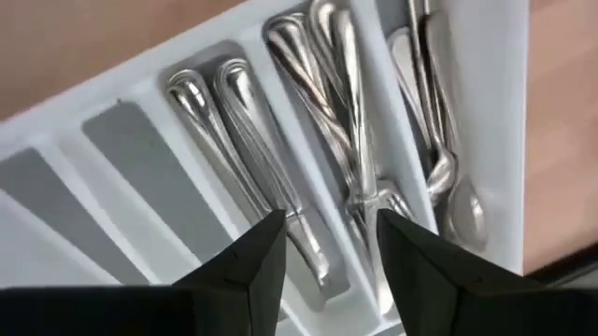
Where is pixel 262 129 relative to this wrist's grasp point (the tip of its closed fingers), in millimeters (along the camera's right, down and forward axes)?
(-33, -42, 67)

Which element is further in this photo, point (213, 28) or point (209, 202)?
point (209, 202)

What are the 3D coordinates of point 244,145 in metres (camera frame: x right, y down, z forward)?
(-0.034, -0.015, 0.182)

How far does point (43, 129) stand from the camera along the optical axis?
158mm

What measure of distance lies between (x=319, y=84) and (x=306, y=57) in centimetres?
1.7

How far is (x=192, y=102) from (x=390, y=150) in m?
0.123

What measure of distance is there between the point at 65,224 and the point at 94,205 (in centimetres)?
2.6

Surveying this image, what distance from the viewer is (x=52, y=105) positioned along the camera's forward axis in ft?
0.498

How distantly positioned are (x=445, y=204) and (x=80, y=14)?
24.7 centimetres

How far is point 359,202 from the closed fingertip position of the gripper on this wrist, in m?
0.109

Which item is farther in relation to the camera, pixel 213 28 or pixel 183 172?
pixel 183 172

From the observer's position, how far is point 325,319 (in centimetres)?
26.7

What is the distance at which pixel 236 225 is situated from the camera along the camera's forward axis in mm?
205

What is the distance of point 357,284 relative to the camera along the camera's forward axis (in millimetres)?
244

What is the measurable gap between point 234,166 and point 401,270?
0.128 meters

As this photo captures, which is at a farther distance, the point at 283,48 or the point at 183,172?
the point at 183,172

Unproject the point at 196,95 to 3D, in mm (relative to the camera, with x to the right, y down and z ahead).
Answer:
(-55, -39, 160)

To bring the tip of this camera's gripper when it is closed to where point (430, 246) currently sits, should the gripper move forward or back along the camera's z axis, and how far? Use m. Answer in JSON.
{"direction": "back", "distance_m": 0.032}

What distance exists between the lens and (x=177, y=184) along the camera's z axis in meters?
0.187

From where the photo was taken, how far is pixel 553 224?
12.46 inches

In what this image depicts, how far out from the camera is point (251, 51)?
0.152 meters

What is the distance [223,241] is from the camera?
0.720ft

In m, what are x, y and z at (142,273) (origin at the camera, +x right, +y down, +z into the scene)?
(-0.110, 0.072, 0.209)

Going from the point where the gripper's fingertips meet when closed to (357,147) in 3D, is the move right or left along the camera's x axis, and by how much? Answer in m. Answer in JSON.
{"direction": "right", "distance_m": 0.026}

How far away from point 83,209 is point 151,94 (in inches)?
3.70

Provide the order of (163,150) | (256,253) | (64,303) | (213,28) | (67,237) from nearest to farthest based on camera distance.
(64,303), (256,253), (213,28), (163,150), (67,237)

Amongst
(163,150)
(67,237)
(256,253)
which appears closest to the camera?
(256,253)
